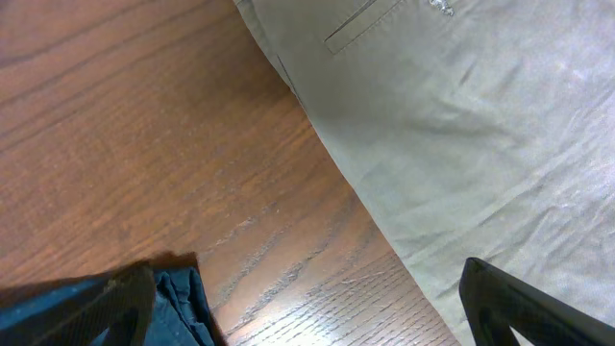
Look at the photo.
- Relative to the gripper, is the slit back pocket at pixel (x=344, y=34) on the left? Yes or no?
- no
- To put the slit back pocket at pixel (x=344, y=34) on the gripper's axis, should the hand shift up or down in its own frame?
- up
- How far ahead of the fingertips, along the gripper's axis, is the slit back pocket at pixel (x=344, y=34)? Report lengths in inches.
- 5.4 inches
